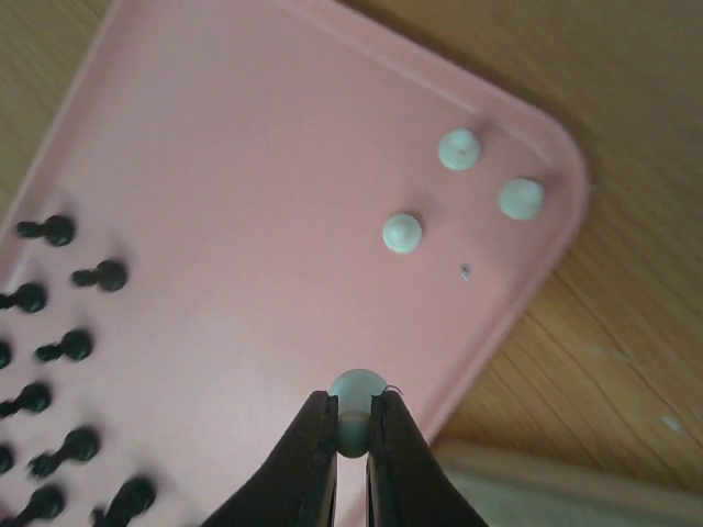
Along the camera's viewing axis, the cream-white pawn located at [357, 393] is 10.2 centimetres out.
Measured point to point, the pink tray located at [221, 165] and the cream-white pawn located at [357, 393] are 13.6 centimetres apart.
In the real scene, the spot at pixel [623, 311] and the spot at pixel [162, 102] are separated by 22.0 centimetres, point to point.
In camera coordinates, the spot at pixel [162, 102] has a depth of 20.2 centimetres.
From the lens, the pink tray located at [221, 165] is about 19.6 centimetres away.
